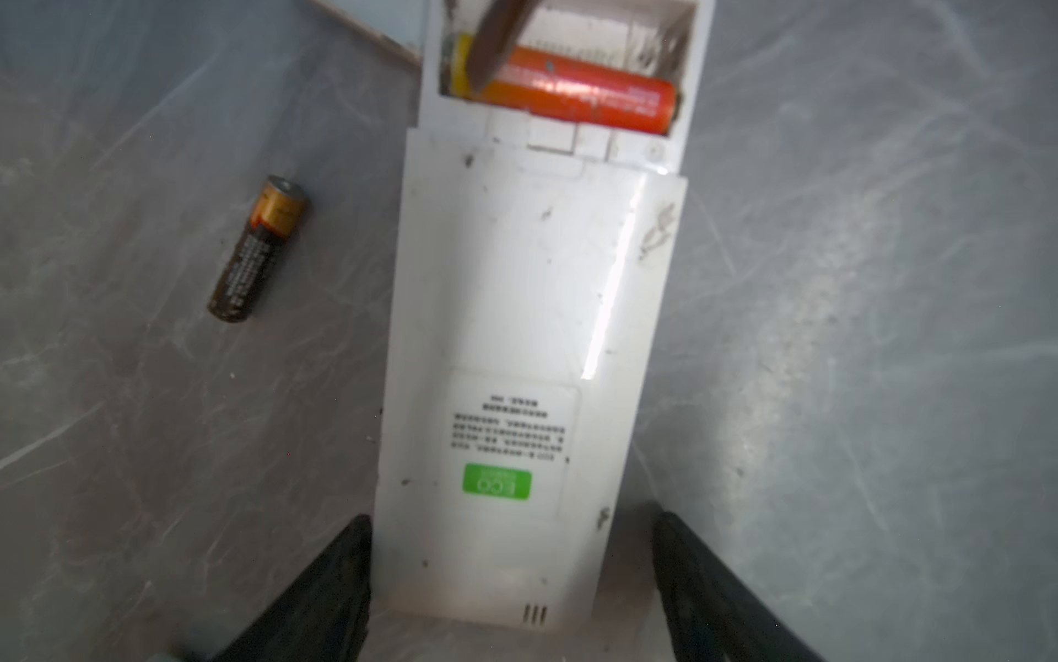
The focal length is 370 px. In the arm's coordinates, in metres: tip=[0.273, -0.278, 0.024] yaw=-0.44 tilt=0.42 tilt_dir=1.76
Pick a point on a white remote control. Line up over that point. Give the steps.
White remote control: pixel (527, 320)
Going straight down, the gripper lands at: (512, 539)
Gap right in the picture ≈ 0.006 m
Gap up in the picture ≈ 0.054 m
Picture right, in the arm's axes = (cos(yaw), sin(yaw)) = (cos(-0.44), sin(-0.44)) = (0.905, -0.426)
Picture up, in the arm's axes = (-sin(yaw), cos(yaw)) = (0.426, 0.905)
Move = gap right · picture right + gap up · picture up = 0.006 · (0.905, -0.426) + 0.054 · (0.426, 0.905) = (0.028, 0.046) m
Target = tip + move = (0.273, -0.278) + (0.028, 0.046) = (0.301, -0.232) m
Length of the move = √(0.028² + 0.046²) = 0.054 m
Lined up already (within 0.02 m)? 0.054 ≥ 0.02, so no
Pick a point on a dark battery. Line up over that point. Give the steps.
Dark battery: pixel (258, 249)
Going straight down, the gripper lands at: (512, 539)
Gap right in the picture ≈ -0.074 m
Gap up in the picture ≈ 0.069 m
Picture right, in the arm's axes = (cos(yaw), sin(yaw)) = (cos(-0.44), sin(-0.44)) = (0.905, -0.426)
Picture up, in the arm's axes = (-sin(yaw), cos(yaw)) = (0.426, 0.905)
Move = gap right · picture right + gap up · picture up = -0.074 · (0.905, -0.426) + 0.069 · (0.426, 0.905) = (-0.038, 0.094) m
Target = tip + move = (0.273, -0.278) + (-0.038, 0.094) = (0.235, -0.184) m
Length of the move = √((-0.038)² + 0.094²) = 0.101 m
Lined up already (within 0.02 m)? 0.101 ≥ 0.02, so no
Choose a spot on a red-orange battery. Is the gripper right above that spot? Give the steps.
Red-orange battery: pixel (577, 94)
Going straight down, the gripper lands at: (512, 539)
Gap right in the picture ≈ 0.016 m
Gap up in the picture ≈ 0.094 m
Picture right, in the arm's axes = (cos(yaw), sin(yaw)) = (cos(-0.44), sin(-0.44)) = (0.905, -0.426)
Picture up, in the arm's axes = (-sin(yaw), cos(yaw)) = (0.426, 0.905)
Move = gap right · picture right + gap up · picture up = 0.016 · (0.905, -0.426) + 0.094 · (0.426, 0.905) = (0.055, 0.078) m
Target = tip + move = (0.273, -0.278) + (0.055, 0.078) = (0.328, -0.200) m
Length of the move = √(0.055² + 0.078²) = 0.095 m
Lined up (within 0.02 m)? 0.095 ≥ 0.02, so no
